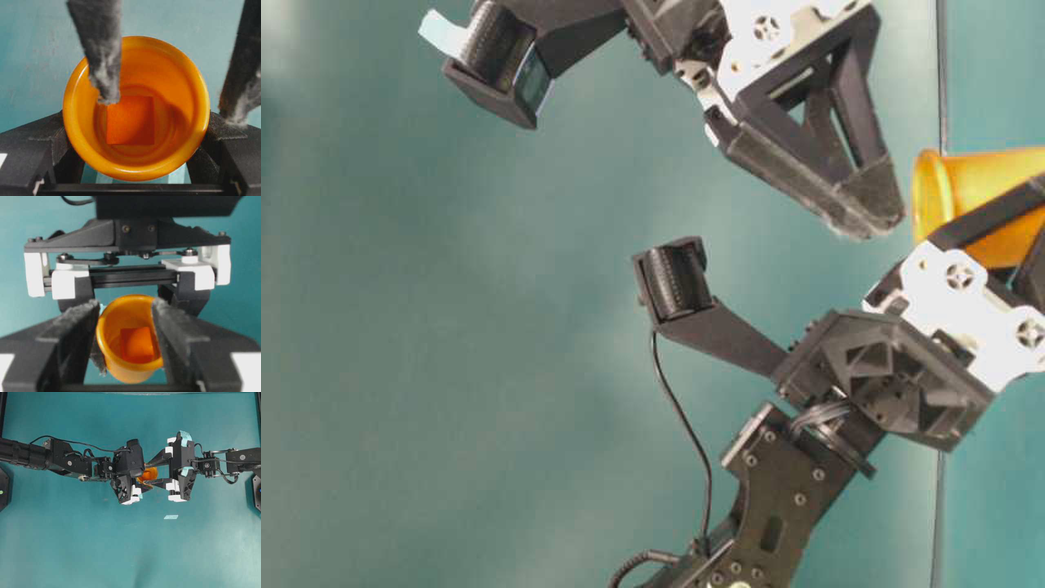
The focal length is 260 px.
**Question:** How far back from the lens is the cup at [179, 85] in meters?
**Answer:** about 0.111 m

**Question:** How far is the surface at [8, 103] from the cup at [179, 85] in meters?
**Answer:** about 0.144 m

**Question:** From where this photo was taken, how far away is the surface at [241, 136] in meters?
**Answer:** about 0.091 m

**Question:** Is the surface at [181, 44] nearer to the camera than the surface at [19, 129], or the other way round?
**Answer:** the surface at [19, 129]

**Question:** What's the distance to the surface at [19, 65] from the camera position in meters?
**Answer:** about 0.210 m

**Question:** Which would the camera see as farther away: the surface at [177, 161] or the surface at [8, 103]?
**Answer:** the surface at [8, 103]

